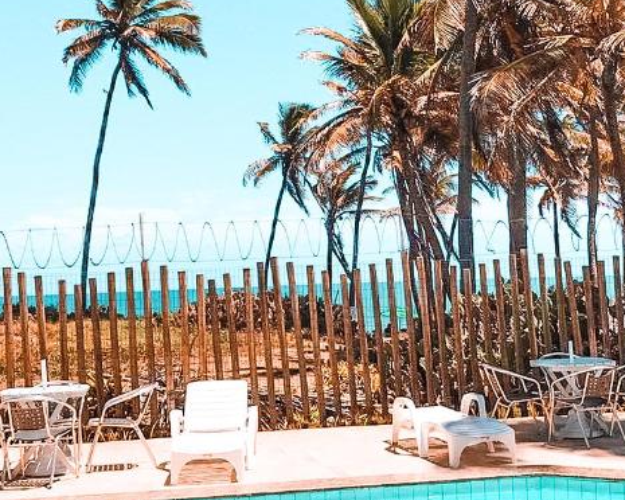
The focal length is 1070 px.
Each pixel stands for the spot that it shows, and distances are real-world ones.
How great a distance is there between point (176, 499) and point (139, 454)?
2555mm

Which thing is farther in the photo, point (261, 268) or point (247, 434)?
point (261, 268)

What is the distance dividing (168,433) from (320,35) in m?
15.5

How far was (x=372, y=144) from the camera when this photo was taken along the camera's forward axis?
30320 millimetres

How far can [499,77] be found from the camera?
55.5ft

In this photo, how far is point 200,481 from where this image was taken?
30.2ft

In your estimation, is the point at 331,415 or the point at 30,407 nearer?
the point at 30,407

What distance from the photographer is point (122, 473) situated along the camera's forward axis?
9.55 meters

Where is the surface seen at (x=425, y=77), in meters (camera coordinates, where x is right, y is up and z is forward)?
(2.47, 3.78, 23.13)

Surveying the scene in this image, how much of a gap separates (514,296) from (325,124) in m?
15.1

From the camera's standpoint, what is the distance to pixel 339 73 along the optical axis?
2603 cm

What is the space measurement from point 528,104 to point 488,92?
3.55 ft

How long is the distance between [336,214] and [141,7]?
44.8 feet

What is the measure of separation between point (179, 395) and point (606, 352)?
483cm

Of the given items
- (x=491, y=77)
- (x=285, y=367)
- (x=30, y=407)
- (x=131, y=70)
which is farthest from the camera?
(x=131, y=70)

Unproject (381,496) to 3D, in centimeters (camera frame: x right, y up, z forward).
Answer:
(53, -186, 831)

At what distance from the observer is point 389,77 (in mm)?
24064

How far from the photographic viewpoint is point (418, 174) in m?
27.3

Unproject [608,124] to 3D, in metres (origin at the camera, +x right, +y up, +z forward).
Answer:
(4.97, 2.10, 17.65)

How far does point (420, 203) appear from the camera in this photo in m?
27.4

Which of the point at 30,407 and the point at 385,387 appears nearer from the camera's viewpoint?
the point at 30,407

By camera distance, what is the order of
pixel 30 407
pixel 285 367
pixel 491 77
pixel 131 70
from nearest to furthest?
pixel 30 407
pixel 285 367
pixel 491 77
pixel 131 70

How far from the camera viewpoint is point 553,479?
8.40 metres
